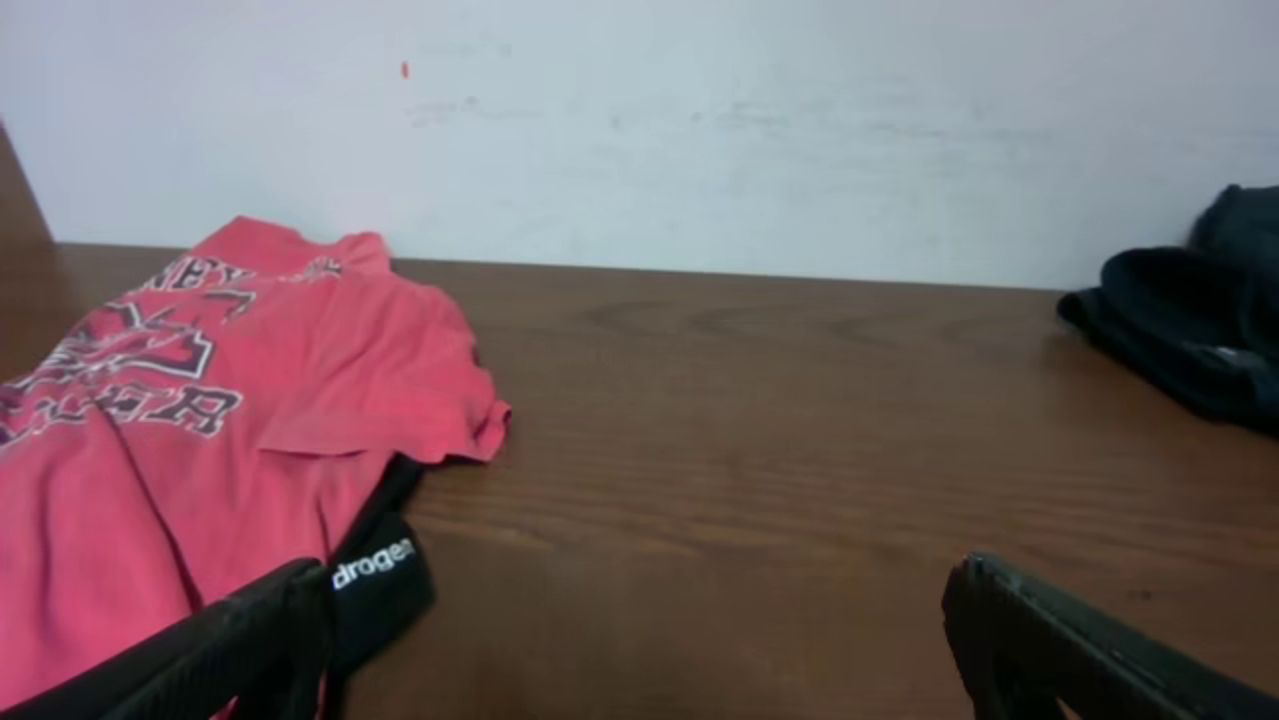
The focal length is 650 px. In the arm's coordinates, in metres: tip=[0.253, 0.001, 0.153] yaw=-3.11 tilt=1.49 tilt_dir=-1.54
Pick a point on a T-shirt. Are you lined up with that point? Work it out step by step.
T-shirt: pixel (220, 409)
Going straight down, the gripper lands: below the image
Gap right in the image ≈ -0.231 m
Gap up in the image ≈ 0.234 m
Image right, in the arm's axes = (cos(yaw), sin(yaw)) = (cos(-3.11), sin(-3.11)) = (-1.000, -0.032)
Image up, in the arm's axes = (-sin(yaw), cos(yaw)) = (0.032, -1.000)
Move = gap right × image right + gap up × image up = -0.231 × (-1.000, -0.032) + 0.234 × (0.032, -1.000) = (0.238, -0.227) m
Target = tip + move = (0.253, 0.001) + (0.238, -0.227) = (0.491, -0.226) m
Distance to move = √(0.238² + (-0.227)²) = 0.329 m
Lined up (within 0.02 m)? 0.329 ≥ 0.02, so no
